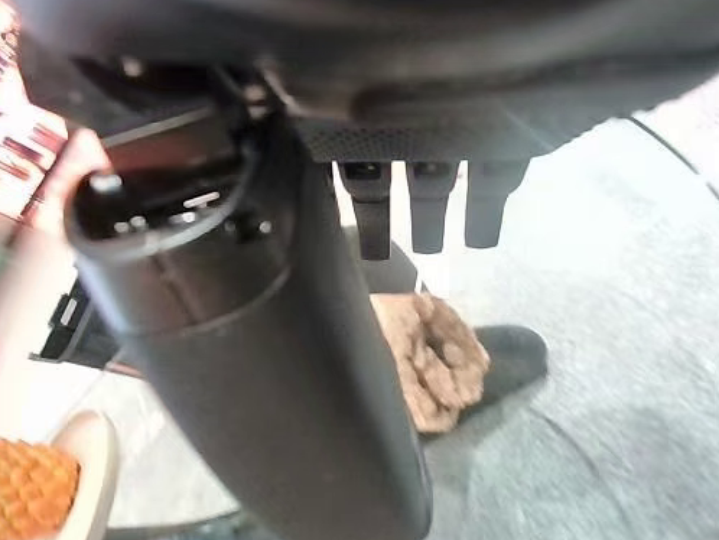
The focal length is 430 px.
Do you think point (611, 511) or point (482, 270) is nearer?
point (611, 511)

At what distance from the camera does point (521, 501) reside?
1.617 ft

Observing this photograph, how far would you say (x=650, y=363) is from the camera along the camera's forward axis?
47.4cm

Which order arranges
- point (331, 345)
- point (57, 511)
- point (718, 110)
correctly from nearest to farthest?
point (331, 345), point (57, 511), point (718, 110)

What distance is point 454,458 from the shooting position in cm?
57.1

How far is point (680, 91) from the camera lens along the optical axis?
0.059 meters

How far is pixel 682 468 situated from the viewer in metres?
0.412

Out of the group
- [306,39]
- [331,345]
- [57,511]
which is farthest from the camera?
[57,511]

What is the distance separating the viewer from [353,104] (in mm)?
62

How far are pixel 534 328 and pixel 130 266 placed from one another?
59.8 centimetres

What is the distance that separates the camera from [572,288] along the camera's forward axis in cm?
57.5

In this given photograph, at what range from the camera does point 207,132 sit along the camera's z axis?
0.059m

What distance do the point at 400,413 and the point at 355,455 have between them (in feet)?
0.056

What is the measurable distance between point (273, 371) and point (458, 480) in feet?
1.874

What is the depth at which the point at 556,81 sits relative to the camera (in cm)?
5.7

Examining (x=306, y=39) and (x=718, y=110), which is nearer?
(x=306, y=39)

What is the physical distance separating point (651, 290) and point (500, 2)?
22.74 inches

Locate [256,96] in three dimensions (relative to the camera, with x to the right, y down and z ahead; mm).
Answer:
(-14, -23, 61)

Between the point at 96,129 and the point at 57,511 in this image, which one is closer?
the point at 96,129

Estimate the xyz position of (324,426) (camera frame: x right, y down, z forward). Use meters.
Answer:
(-0.006, 0.028, 0.076)

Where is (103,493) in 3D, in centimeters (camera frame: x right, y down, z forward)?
(-22.3, 19.5, 39.1)

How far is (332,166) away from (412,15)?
0.164 feet

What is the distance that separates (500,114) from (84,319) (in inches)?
37.89
